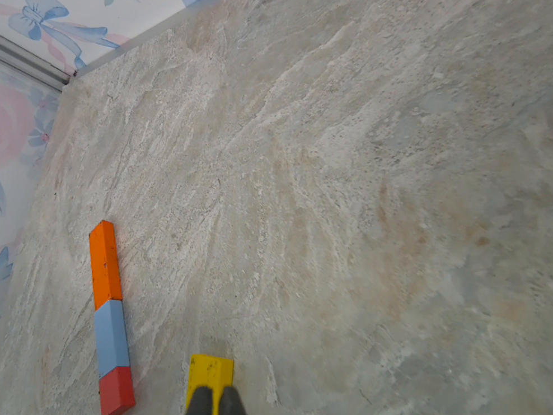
How far from the camera would you say the spot at pixel (398, 399) is? Give it in centimetres. Return JSON.

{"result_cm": 20.4}

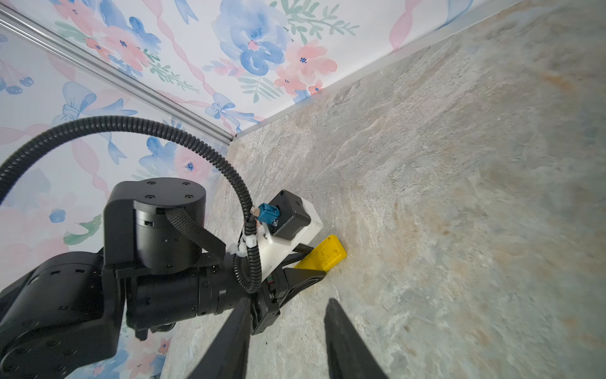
How far from the camera would you say the spot at pixel (99, 356) is? Give it in centimetres. Return JSON.

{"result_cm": 15.5}

